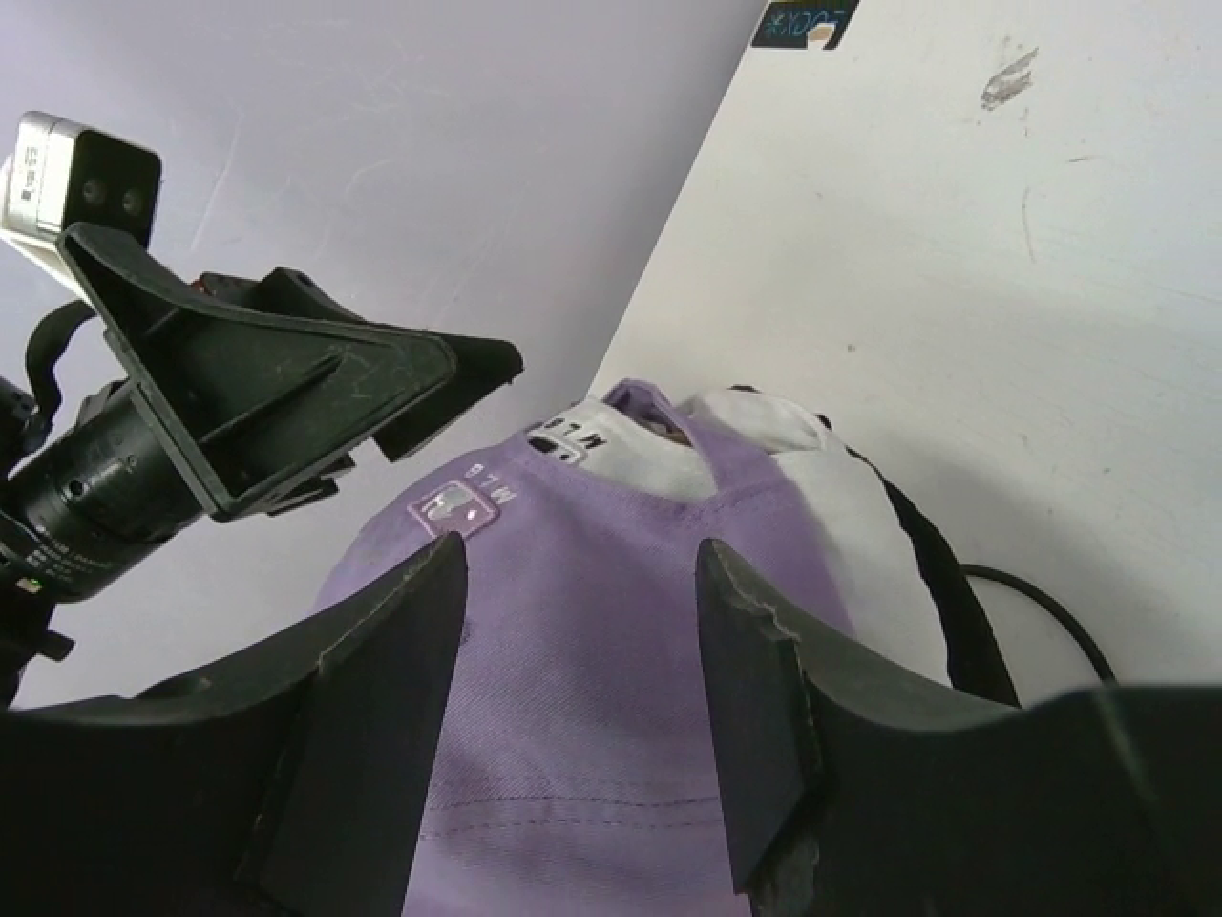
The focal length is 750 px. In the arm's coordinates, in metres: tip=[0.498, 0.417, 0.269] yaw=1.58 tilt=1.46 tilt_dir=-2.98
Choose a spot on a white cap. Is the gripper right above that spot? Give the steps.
White cap: at (850, 526)
Where the gripper would land: (1139, 698)
Gap right in the picture ≈ 0.013 m (measured in the arm's xy plane; from this camera angle, the point appears left of the landing spot)
Gap up in the picture ≈ 0.019 m
Picture right, in the arm's axes = (cos(yaw), sin(yaw)) = (cos(1.58), sin(1.58)) = (-0.009, 1.000)
Picture up, in the arm's axes = (-sin(yaw), cos(yaw)) = (-1.000, -0.009)
Move = gap right × picture right + gap up × picture up = 0.013 × (-0.009, 1.000) + 0.019 × (-1.000, -0.009) = (-0.019, 0.013) m
Goal = tip + move = (0.498, 0.417) + (-0.019, 0.013) = (0.479, 0.430) m
Distance to move = √((-0.019)² + 0.013²) = 0.023 m
Lined up (within 0.02 m)? 0.023 ≥ 0.02, so no
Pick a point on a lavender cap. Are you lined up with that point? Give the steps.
Lavender cap: at (573, 726)
Where the gripper would land: (1139, 698)
Gap right in the picture ≈ -0.022 m
Gap up in the picture ≈ -0.029 m
Picture right, in the arm's axes = (cos(yaw), sin(yaw)) = (cos(1.58), sin(1.58)) = (-0.009, 1.000)
Picture up, in the arm's axes = (-sin(yaw), cos(yaw)) = (-1.000, -0.009)
Move = gap right × picture right + gap up × picture up = -0.022 × (-0.009, 1.000) + (-0.029) × (-1.000, -0.009) = (0.029, -0.022) m
Goal = tip + move = (0.498, 0.417) + (0.029, -0.022) = (0.527, 0.395) m
Distance to move = √(0.029² + (-0.022)²) = 0.036 m
Lined up (within 0.02 m)? 0.036 ≥ 0.02, so no
